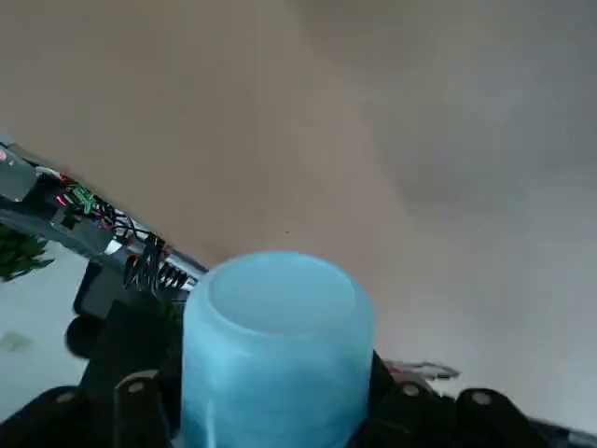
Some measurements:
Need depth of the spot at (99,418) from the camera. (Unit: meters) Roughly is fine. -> 0.09 m
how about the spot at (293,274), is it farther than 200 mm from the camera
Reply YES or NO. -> NO
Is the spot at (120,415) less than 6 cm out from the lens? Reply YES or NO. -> NO
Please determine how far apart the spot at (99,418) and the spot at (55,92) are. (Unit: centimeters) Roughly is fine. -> 29 cm
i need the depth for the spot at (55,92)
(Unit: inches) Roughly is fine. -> 11 in
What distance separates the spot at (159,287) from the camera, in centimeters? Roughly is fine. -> 68 cm
